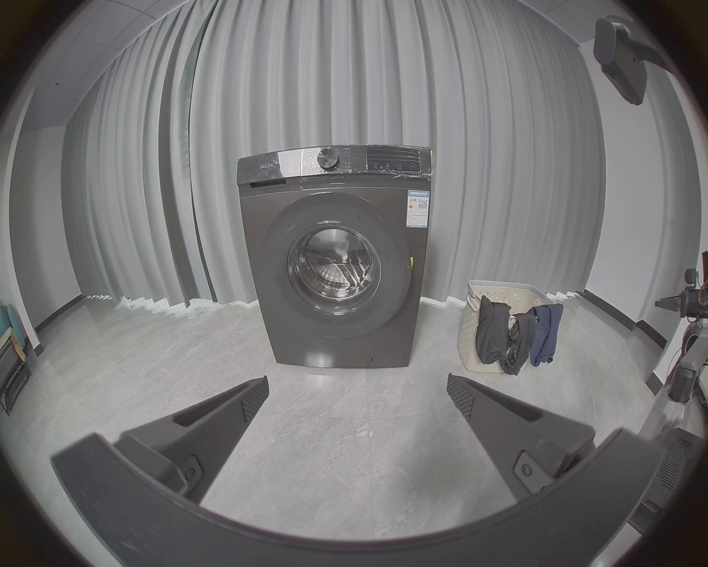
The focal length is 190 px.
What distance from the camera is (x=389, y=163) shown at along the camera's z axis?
46.7cm

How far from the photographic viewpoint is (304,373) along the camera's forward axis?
0.77 m

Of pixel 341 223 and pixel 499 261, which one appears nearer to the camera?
pixel 341 223

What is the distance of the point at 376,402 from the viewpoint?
0.64m

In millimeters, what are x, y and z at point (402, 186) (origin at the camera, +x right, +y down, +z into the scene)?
(139, -271, 495)

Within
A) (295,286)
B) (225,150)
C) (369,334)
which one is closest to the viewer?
(295,286)

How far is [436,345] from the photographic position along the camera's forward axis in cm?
90.9

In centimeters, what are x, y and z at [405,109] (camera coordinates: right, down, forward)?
(29.7, -98.6, 83.8)

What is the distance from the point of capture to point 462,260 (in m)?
1.19

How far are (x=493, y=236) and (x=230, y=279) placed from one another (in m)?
1.87

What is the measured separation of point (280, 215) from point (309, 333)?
17.11 inches

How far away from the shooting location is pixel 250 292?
1.28m

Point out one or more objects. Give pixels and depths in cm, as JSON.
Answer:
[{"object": "washing machine", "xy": [335, 259], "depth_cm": 64.5}]

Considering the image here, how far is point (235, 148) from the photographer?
92.6 centimetres

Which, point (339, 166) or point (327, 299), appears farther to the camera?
point (327, 299)

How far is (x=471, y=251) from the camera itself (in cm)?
112.5

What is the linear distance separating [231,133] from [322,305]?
1.21 meters

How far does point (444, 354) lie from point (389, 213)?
0.72m
